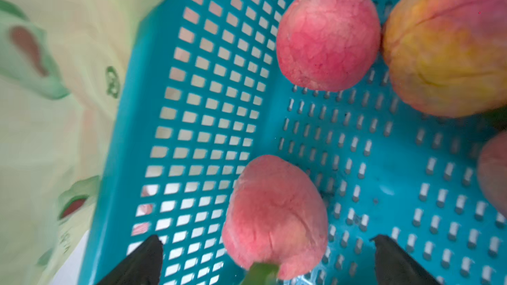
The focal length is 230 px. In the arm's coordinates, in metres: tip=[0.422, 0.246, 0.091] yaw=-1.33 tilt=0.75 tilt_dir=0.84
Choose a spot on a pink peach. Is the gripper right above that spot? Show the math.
Pink peach: pixel (274, 216)
Spot straight below the gripper: (293, 226)
Error right in the image ≈ -0.008 m
Error up in the image ≈ 0.005 m
Image right, in the arm's axes = (cos(yaw), sin(yaw)) = (cos(-1.33), sin(-1.33)) = (0.238, -0.971)
Image up, in the arm's axes = (-sin(yaw), cos(yaw)) = (0.971, 0.238)
Move = error right * image right + error up * image up = -0.008 * (0.238, -0.971) + 0.005 * (0.971, 0.238) = (0.003, 0.009) m
Target = tip + move = (0.422, 0.246) + (0.003, 0.009) = (0.425, 0.255) m
Length of the move = sqrt(0.003^2 + 0.009^2) = 0.009 m
Lined up (within 0.02 m)? 0.009 < 0.02, so yes
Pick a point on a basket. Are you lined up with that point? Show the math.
Basket: pixel (218, 90)
Spot straight below the gripper: (293, 226)
Error right in the image ≈ -0.051 m
Error up in the image ≈ 0.074 m
Image right, in the arm's axes = (cos(yaw), sin(yaw)) = (cos(-1.33), sin(-1.33)) = (0.238, -0.971)
Image up, in the arm's axes = (-sin(yaw), cos(yaw)) = (0.971, 0.238)
Move = error right * image right + error up * image up = -0.051 * (0.238, -0.971) + 0.074 * (0.971, 0.238) = (0.060, 0.067) m
Target = tip + move = (0.422, 0.246) + (0.060, 0.067) = (0.482, 0.313) m
Length of the move = sqrt(0.060^2 + 0.067^2) = 0.090 m
Lined up (within 0.02 m)? 0.090 >= 0.02, so no
